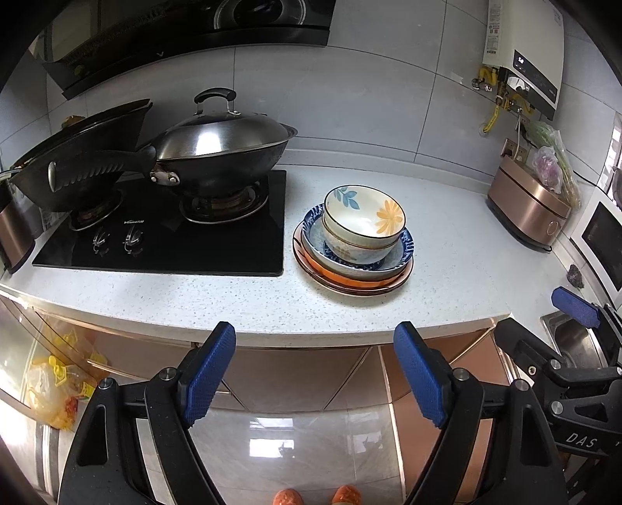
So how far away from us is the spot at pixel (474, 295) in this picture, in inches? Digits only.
14.5
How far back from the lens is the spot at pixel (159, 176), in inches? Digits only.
11.4
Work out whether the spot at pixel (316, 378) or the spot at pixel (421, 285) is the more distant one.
spot at pixel (316, 378)
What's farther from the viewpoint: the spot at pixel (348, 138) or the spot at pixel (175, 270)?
spot at pixel (348, 138)
